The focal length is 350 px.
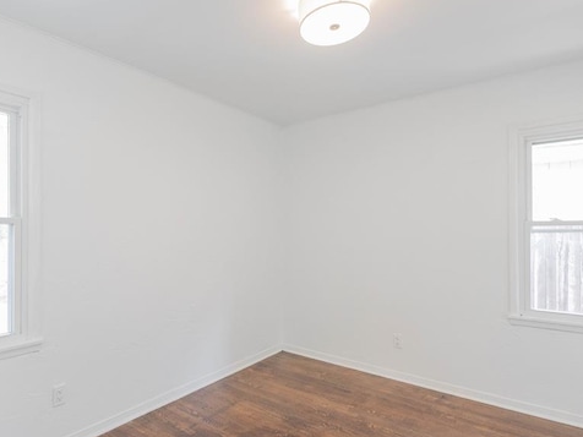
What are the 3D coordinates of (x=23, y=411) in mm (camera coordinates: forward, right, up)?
(1892, -1594, -1152)

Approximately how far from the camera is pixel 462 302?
3142mm

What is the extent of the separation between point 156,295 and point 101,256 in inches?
22.5

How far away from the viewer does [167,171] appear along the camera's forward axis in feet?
9.30

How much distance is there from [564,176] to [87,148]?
351 cm

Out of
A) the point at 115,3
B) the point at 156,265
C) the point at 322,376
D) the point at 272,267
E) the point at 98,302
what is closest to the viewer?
the point at 115,3

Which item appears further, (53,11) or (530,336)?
(530,336)

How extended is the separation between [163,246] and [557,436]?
10.3 feet

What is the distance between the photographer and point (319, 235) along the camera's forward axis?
3.93 meters

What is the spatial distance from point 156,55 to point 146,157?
2.41 ft

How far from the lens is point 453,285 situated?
3184 millimetres

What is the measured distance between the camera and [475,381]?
306 cm

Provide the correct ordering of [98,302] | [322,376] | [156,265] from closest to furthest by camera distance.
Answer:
[98,302] < [156,265] < [322,376]

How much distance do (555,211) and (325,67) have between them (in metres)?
2.08

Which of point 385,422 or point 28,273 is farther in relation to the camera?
point 385,422

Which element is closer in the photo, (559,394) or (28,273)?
(28,273)

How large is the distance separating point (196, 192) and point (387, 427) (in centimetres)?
239

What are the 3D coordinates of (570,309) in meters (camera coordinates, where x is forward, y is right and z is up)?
(2.82, 2.06, -0.68)

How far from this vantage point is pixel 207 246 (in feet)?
10.5

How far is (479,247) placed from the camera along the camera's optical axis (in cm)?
309

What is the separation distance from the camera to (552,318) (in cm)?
282

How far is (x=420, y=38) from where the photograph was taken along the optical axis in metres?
2.38

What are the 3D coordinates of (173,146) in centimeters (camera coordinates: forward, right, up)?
(289, -101, 61)
